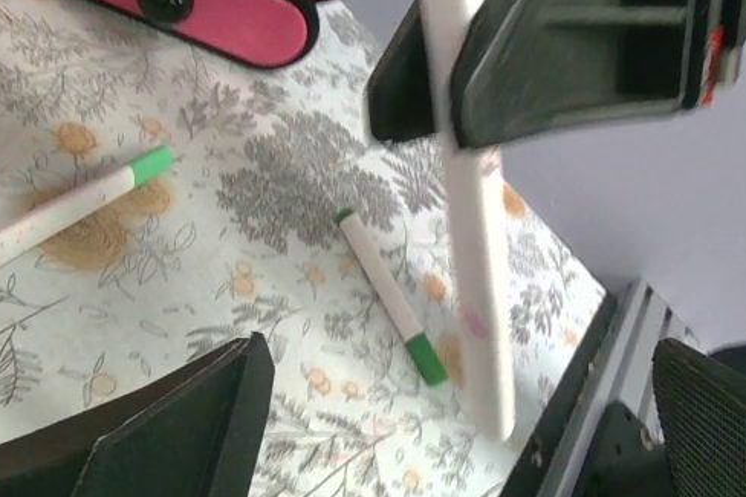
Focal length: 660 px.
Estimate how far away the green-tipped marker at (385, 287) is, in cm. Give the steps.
True size ≈ 12.3 cm
Opposite edges: (342, 209), (439, 383)
Apparent size = √((439 − 342)² + (383 − 209)²) = 199 px
Distance from the camera = focal length × true size ÷ apparent size = 660 × 12.3 ÷ 199 = 40.8 cm
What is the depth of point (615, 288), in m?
0.688
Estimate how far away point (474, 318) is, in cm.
15.5
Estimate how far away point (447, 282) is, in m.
0.450
